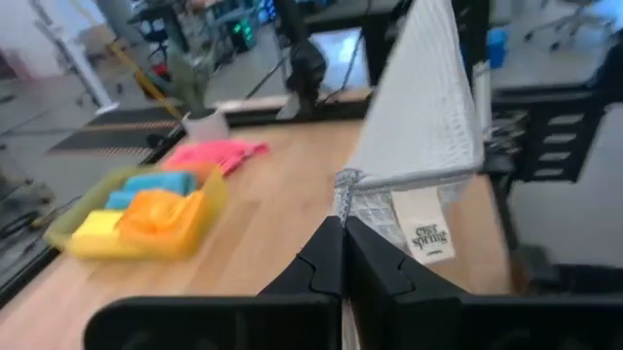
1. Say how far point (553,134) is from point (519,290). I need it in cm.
About 45.9 centimetres.
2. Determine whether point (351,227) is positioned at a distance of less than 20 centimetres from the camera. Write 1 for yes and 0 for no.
1
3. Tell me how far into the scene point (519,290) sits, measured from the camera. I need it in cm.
It's about 32.2 centimetres away.
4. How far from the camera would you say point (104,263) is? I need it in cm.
About 52.4 centimetres from the camera.
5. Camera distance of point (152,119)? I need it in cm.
Close to 360.4 centimetres.
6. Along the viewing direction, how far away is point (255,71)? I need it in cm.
Close to 396.3 centimetres.
